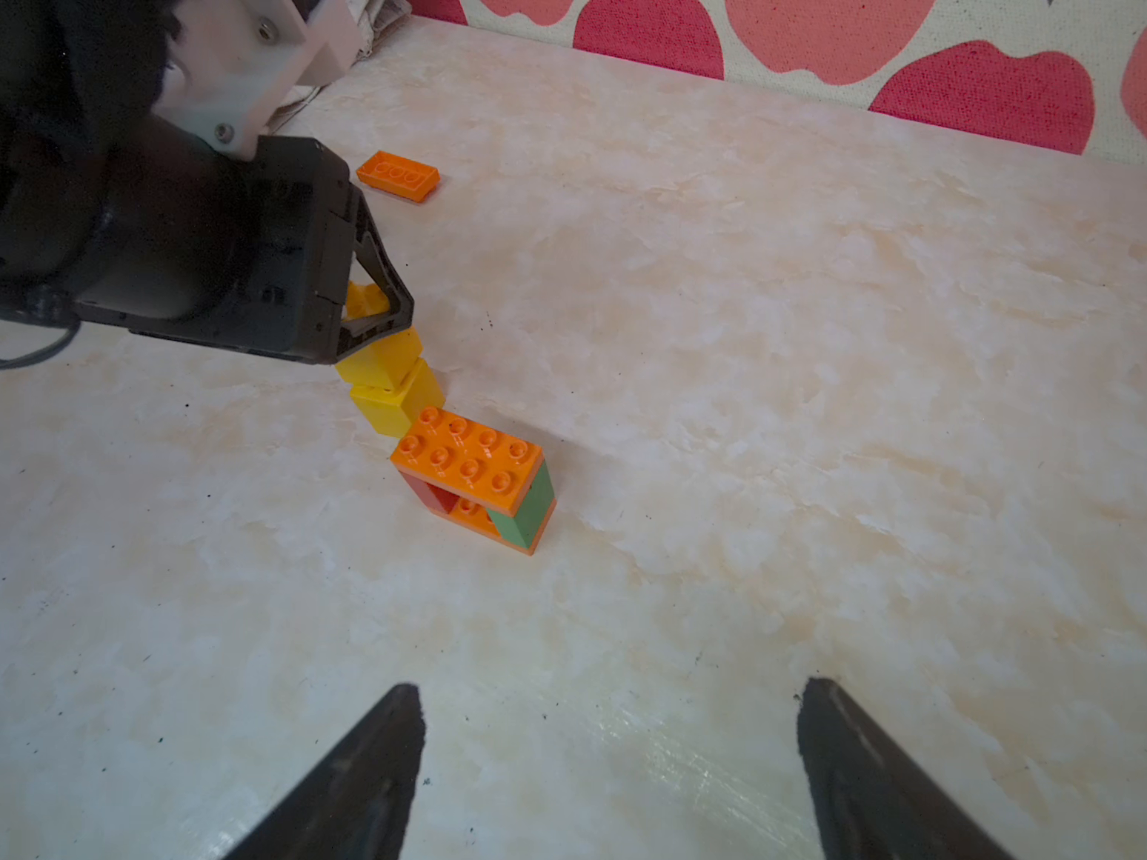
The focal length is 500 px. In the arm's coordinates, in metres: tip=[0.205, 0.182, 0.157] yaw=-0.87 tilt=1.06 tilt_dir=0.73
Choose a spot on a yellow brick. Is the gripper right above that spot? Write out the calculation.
Yellow brick: at (393, 409)
Where the gripper would land: (622, 756)
Error right in the image: about -0.116 m
Error up in the image: about 0.138 m
Image right, in the arm's axes = (cos(yaw), sin(yaw)) = (cos(-0.87), sin(-0.87)) = (0.645, -0.764)
Image up, in the arm's axes = (-sin(yaw), cos(yaw)) = (0.764, 0.645)
Move = error right * image right + error up * image up = -0.116 * (0.645, -0.764) + 0.138 * (0.764, 0.645) = (0.031, 0.178) m
Goal = tip + move = (0.205, 0.182) + (0.031, 0.178) = (0.236, 0.360) m
Length of the move = sqrt(0.031^2 + 0.178^2) = 0.181 m
Lined up (within 0.02 m)? 0.181 >= 0.02, so no
